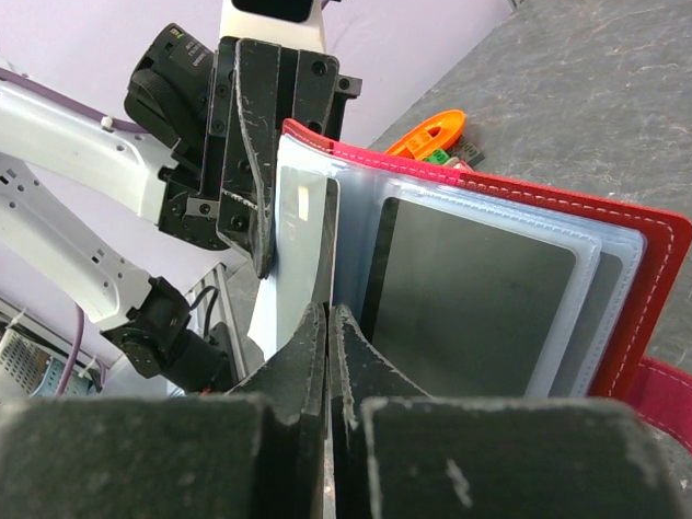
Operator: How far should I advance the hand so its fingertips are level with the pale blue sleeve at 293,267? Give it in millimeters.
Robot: The pale blue sleeve at 293,267 lies ahead of the gripper tips, along the gripper axis, by 28 mm.
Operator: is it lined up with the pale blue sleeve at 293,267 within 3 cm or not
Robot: Yes
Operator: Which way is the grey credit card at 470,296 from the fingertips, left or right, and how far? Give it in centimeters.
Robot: The horizontal offset in the image from the tool tip to the grey credit card at 470,296 is 4.0 cm right.
